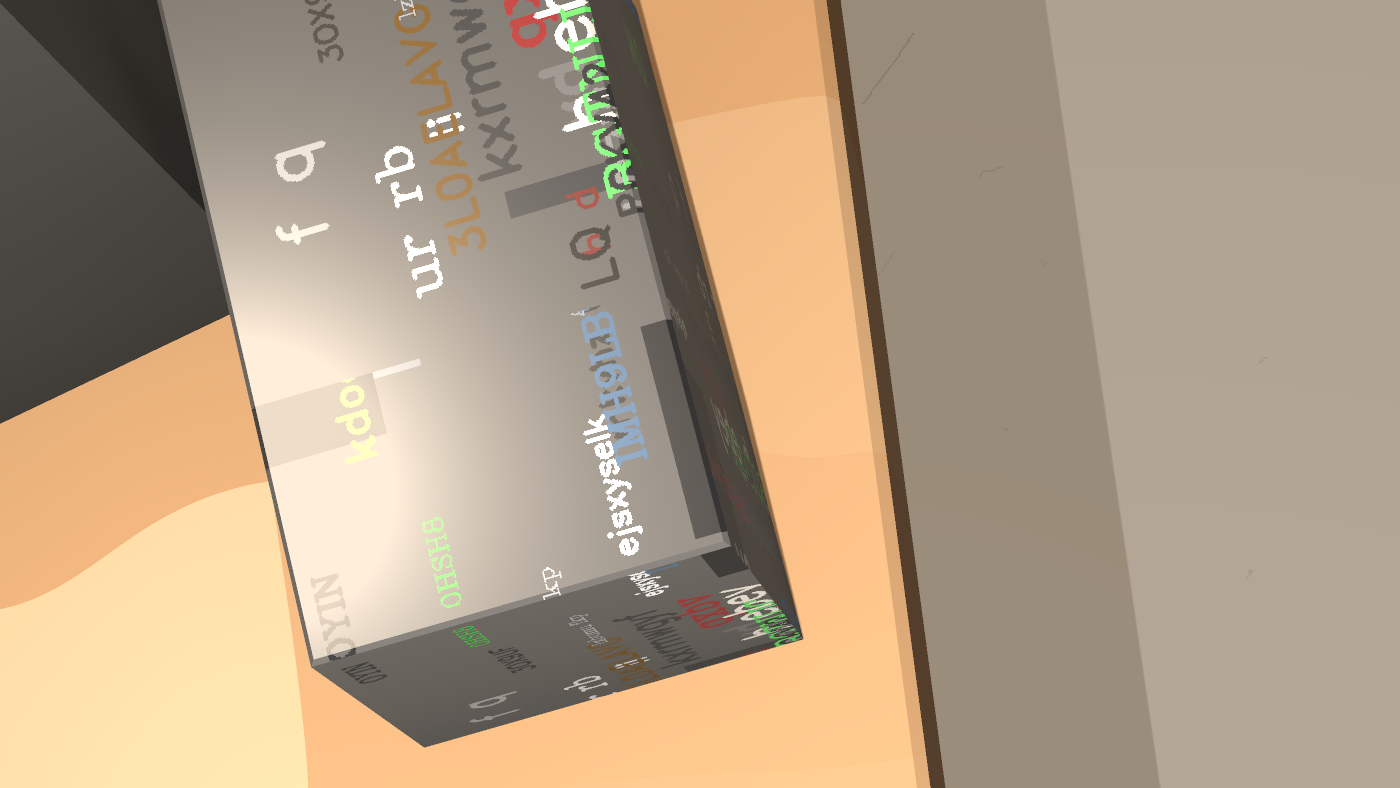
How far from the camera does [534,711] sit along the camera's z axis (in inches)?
27.68

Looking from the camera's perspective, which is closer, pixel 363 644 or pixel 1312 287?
pixel 363 644

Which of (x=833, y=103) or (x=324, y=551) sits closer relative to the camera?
(x=324, y=551)

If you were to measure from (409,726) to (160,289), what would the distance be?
0.084 meters

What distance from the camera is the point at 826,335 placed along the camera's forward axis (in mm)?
715

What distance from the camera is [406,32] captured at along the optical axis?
65.9cm

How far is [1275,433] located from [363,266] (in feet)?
3.382

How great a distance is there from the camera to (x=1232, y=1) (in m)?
1.690

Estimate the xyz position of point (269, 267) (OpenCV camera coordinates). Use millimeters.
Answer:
(-65, -19, 654)

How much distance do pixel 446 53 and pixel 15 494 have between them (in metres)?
0.127

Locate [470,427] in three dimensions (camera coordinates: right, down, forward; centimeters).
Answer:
(-3.4, 0.5, 64.2)

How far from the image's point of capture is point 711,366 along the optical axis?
2.236 feet

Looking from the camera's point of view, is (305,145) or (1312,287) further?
(1312,287)

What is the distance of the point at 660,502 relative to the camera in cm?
63.5

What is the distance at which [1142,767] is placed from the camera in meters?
1.624

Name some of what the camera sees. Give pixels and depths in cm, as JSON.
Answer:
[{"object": "box", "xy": [477, 351], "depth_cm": 64.5}]

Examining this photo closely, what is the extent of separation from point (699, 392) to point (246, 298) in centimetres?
7.0

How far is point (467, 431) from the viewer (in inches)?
25.28
